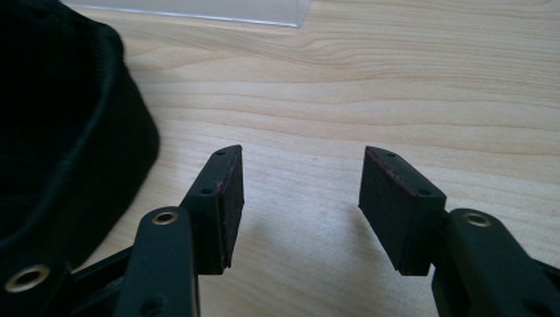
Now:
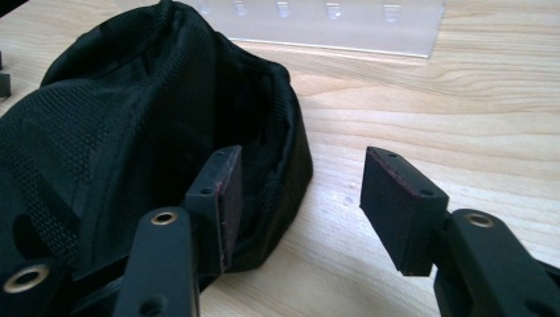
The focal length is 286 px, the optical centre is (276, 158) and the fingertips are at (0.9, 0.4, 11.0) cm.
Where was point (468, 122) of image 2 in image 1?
[327, 90]
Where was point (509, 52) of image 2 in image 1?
[371, 22]
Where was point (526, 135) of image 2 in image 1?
[378, 101]
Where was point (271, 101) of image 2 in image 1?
[93, 68]
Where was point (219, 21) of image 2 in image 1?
out of view
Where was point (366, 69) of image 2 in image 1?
[236, 39]
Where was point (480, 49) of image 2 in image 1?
[346, 19]
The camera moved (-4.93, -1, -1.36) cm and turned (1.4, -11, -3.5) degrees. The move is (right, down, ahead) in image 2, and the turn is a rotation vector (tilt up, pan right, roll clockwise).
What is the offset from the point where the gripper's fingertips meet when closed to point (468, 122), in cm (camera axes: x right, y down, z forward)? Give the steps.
Same point in image 1: (327, 90)
Lens distortion: small
With the camera's turn undone = (327, 90) rotated by (-1.4, 11, 3.5) degrees = (390, 99)
Parallax in x = 390 - 468 = -78 px
Pixels from centre = 390 - 276 = 114 px
Depth = (focal length * move right - pixels from centre * move ahead) / parallax = (286 * (-4.93) - 114 * (-1.36)) / (-78) = (-1409.98 - (-155.04)) / (-78) = -1254.94 / (-78) = 16.1 cm
Right of the camera = (x - centre x) * depth / focal length = (468 - 276) * 16.1 / 286 = 10.8 cm
Down from the camera = (y - centre y) * depth / focal length = (122 - 158) * 16.1 / 286 = -2.0 cm
From the fingertips = (right, down, depth) - fingertips = (10.8, -2.0, 16.1) - (0.9, 0.4, 11.0) = (9.9, -2.4, 5.1) cm
Between the fingers? no
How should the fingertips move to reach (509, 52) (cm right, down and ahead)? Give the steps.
Same point in image 1: (371, 22)
Lens distortion: small
With the camera's turn undone = (371, 22) rotated by (-1.4, 11, 3.5) degrees = (444, 27)
Parallax in x = 444 - 509 = -65 px
Pixels from centre = 444 - 276 = 168 px
Depth = (focal length * move right - pixels from centre * move ahead) / parallax = (286 * (-4.93) - 168 * (-1.36)) / (-65) = (-1409.98 - (-228.48)) / (-65) = -1181.5 / (-65) = 18.2 cm
Right of the camera ≈ 15.0 cm
Down from the camera ≈ -6.9 cm
From the fingertips = (right, down, depth) - fingertips = (15.0, -6.9, 18.2) - (0.9, 0.4, 11.0) = (14.1, -7.3, 7.2) cm
Between the fingers? no
